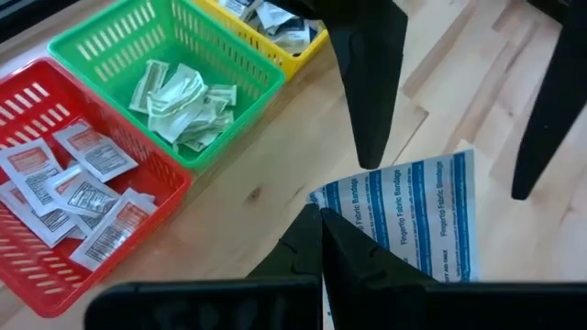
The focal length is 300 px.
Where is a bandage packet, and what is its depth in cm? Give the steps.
Location: (93, 148)
Endpoints: (81, 164), (106, 137)
Span in the image = √((106 - 81)² + (164 - 137)²) = 37 px
Physical span ≈ 3.1 cm
Distance = focal length × physical span / span in the image = 300 × 3.1 / 37 = 25.1 cm
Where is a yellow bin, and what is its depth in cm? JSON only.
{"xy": [288, 62], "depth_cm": 25.8}
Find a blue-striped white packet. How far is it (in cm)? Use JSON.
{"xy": [406, 202], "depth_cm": 11.1}
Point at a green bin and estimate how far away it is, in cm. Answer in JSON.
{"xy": [141, 30], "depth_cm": 27.5}
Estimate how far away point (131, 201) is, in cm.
23.5
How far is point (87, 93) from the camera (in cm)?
21.5
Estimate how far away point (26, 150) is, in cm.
23.4
